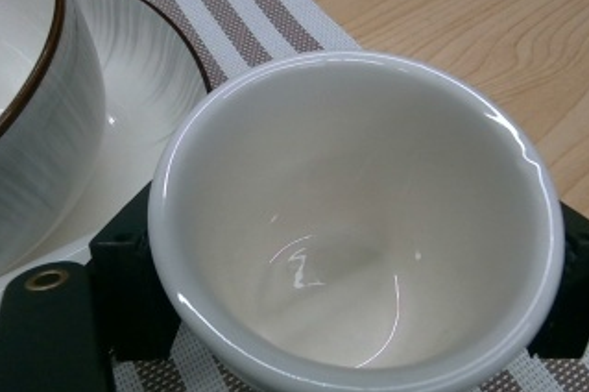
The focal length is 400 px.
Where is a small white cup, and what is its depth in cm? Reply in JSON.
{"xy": [357, 224], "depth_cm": 12.7}
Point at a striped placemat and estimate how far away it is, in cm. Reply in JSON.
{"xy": [248, 26], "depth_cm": 19.4}
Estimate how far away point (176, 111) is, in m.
0.15
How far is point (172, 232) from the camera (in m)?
0.07
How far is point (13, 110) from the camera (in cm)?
7.8
